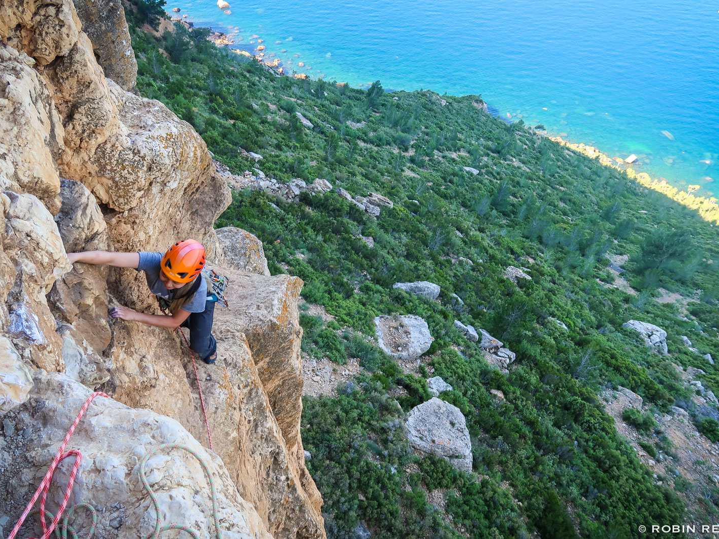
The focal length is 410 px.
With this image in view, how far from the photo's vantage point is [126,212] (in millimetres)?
4465

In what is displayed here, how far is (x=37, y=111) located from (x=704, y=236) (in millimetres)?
55534

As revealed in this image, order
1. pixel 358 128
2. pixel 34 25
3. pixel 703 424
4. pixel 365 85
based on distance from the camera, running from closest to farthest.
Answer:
pixel 34 25
pixel 703 424
pixel 358 128
pixel 365 85

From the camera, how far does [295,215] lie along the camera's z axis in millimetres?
16148

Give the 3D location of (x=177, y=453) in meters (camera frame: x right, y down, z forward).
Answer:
(-1.12, 1.13, 2.52)

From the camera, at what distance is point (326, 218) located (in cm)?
1696

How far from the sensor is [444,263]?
19597mm

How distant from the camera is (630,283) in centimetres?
2886

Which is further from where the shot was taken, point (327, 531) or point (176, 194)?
point (327, 531)

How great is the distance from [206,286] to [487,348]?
13.4 meters

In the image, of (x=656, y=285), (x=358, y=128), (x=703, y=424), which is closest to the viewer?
(x=703, y=424)

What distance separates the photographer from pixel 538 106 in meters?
76.5

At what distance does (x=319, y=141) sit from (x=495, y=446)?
20.6m

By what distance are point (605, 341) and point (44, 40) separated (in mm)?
22519

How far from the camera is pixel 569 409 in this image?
47.8 feet

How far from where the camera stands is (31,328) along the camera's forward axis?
259cm

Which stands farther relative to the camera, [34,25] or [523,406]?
[523,406]

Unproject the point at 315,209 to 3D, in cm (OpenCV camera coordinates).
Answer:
(-188, -255, 1755)

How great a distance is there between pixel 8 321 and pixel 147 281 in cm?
174

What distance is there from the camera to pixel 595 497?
11.9 m

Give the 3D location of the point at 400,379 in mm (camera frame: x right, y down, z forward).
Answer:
(1176, 3108, 11646)

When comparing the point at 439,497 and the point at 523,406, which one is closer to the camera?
the point at 439,497

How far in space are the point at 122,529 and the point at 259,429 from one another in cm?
277
